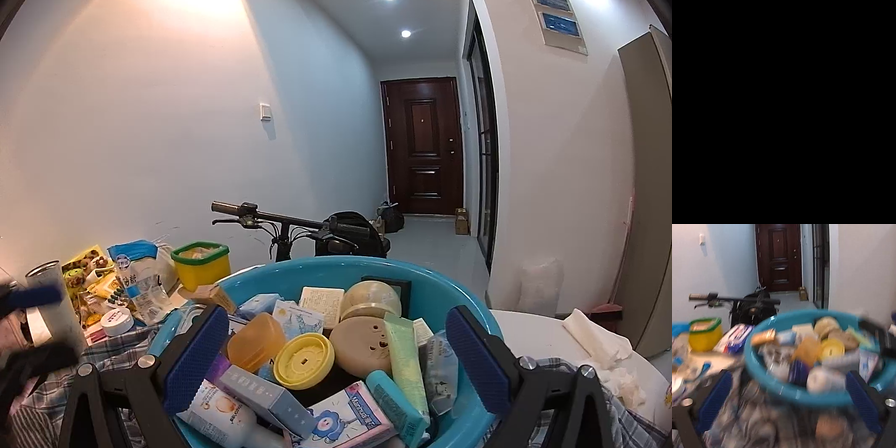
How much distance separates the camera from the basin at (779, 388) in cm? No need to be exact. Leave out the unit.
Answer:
20
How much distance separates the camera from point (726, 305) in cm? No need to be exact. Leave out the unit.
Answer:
68
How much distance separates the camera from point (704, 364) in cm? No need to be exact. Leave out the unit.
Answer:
38
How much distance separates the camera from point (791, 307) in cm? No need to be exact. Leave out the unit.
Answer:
304
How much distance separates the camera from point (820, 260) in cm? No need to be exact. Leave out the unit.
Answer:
232
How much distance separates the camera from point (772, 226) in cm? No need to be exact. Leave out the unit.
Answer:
314
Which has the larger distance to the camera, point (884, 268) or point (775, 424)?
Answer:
point (884, 268)
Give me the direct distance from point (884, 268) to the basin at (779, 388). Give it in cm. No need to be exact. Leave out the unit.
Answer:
175
